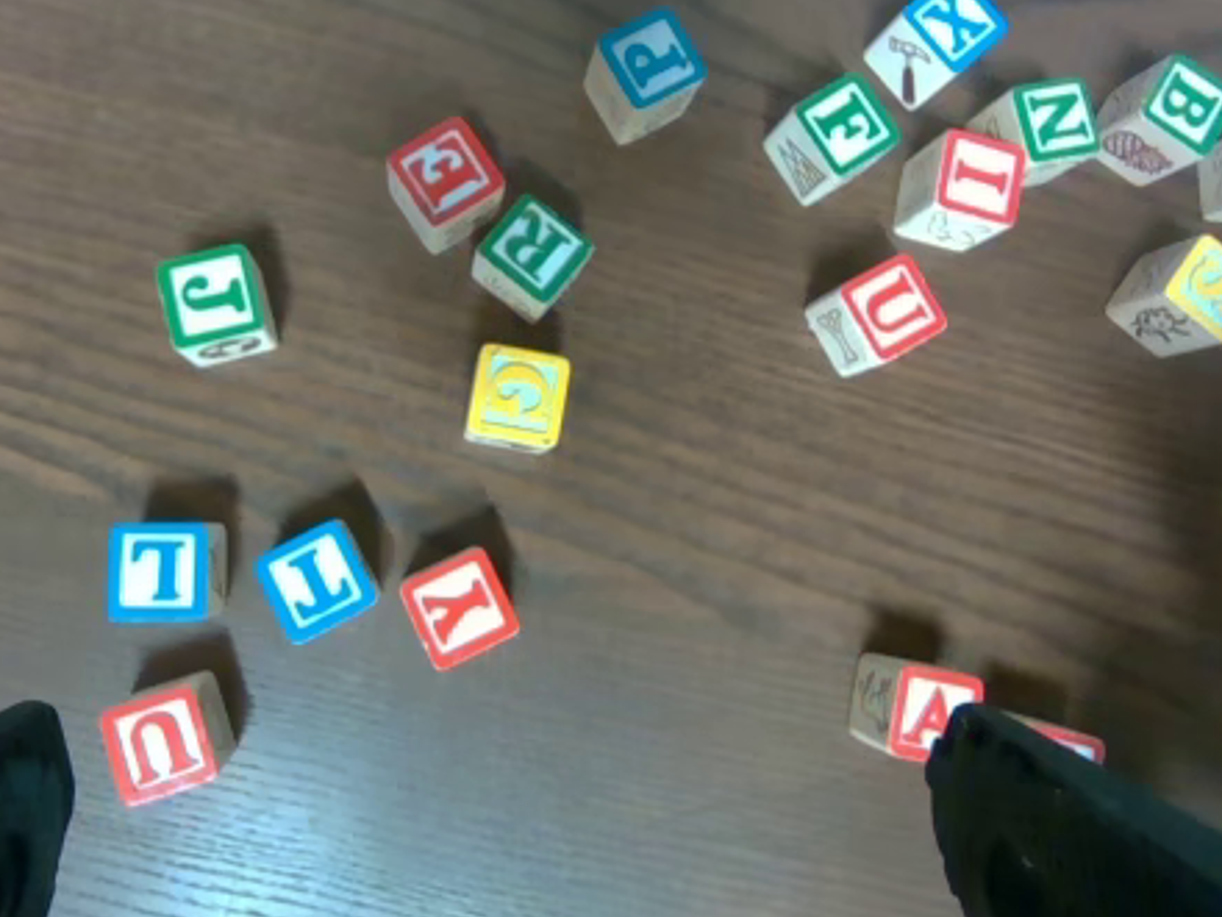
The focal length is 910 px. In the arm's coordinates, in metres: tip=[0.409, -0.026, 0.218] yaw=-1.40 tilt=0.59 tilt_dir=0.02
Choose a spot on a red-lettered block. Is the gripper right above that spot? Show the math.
Red-lettered block: pixel (459, 604)
Spot straight below the gripper: (427, 621)
Gap right in the image ~ 0.010 m
Gap up in the image ~ 0.005 m
Image right, in the arm's axes = (cos(yaw), sin(yaw)) = (cos(-1.40), sin(-1.40)) = (0.170, -0.985)
Image up, in the arm's axes = (-sin(yaw), cos(yaw)) = (0.985, 0.170)
Move = gap right * image right + gap up * image up = 0.010 * (0.170, -0.985) + 0.005 * (0.985, 0.170) = (0.007, -0.009) m
Target = tip + move = (0.409, -0.026) + (0.007, -0.009) = (0.416, -0.035) m
Length of the move = sqrt(0.007**2 + (-0.009)**2) = 0.011 m
Lined up (within 0.02 m)? 0.011 < 0.02, so yes
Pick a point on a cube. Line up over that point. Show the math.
Cube: pixel (834, 134)
Spot straight below the gripper: (427, 621)
Gap right in the image ~ 0.136 m
Gap up in the image ~ 0.167 m
Image right, in the arm's axes = (cos(yaw), sin(yaw)) = (cos(-1.40), sin(-1.40)) = (0.170, -0.985)
Image up, in the arm's axes = (-sin(yaw), cos(yaw)) = (0.985, 0.170)
Move = gap right * image right + gap up * image up = 0.136 * (0.170, -0.985) + 0.167 * (0.985, 0.170) = (0.188, -0.106) m
Target = tip + move = (0.409, -0.026) + (0.188, -0.106) = (0.597, -0.132) m
Length of the move = sqrt(0.188**2 + (-0.106)**2) = 0.216 m
Lined up before the move (within 0.02 m)? 0.216 >= 0.02, so no
